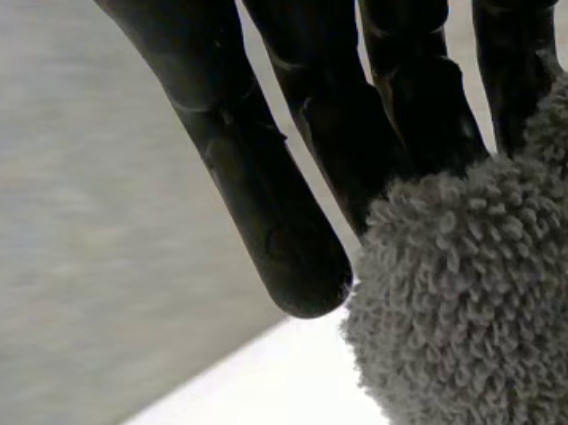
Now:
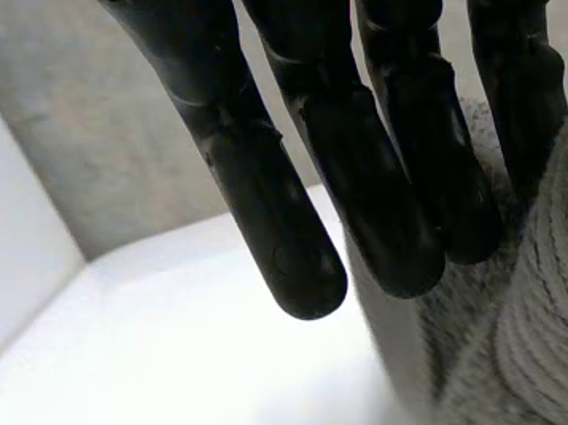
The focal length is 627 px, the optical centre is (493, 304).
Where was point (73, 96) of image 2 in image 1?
out of view
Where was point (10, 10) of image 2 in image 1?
out of view
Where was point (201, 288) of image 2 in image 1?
out of view
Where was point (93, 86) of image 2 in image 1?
out of view
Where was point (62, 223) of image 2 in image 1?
out of view
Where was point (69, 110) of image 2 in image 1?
out of view
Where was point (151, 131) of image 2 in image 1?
out of view
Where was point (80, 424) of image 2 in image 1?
out of view
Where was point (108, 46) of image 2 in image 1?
out of view
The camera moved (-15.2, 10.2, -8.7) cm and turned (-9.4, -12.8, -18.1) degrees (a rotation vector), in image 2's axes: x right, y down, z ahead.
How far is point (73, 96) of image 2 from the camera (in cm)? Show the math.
Match in image 1: out of view, so can't triangulate
Depth by eye ~ 58.3 cm
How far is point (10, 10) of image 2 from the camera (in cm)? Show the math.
Match in image 1: out of view, so can't triangulate
Depth by eye ~ 54.6 cm
